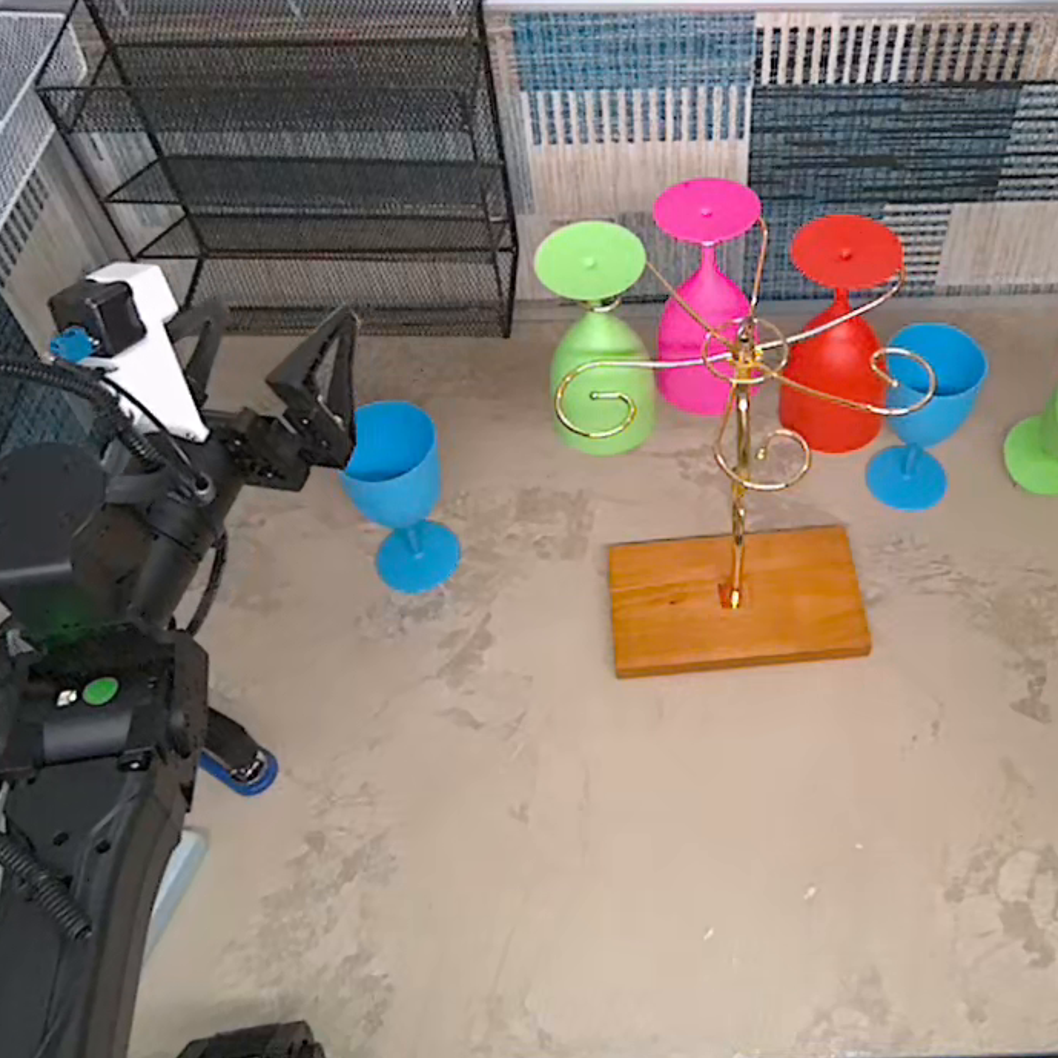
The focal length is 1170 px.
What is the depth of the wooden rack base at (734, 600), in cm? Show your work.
Endpoints: (606, 612), (861, 587)
Physical span: about 22.0 cm
Span in the image = sqrt((861 - 606)^2 + (612 - 587)^2) = 256 px
Distance = focal length * physical span / span in the image = 1170 * 22.0 / 256 = 100.5 cm
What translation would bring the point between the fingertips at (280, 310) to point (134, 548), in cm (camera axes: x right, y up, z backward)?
-2.4, -12.5, 13.4
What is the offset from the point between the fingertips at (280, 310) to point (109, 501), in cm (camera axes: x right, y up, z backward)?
-2.0, -10.0, 16.6
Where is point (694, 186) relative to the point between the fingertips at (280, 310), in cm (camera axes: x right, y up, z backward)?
24.6, 10.4, -15.6
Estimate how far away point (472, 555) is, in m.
1.05
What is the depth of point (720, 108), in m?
1.09
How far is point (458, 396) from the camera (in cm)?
116.8
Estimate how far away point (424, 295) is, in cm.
123.7
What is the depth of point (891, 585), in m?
1.02
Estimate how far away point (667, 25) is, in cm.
101.6
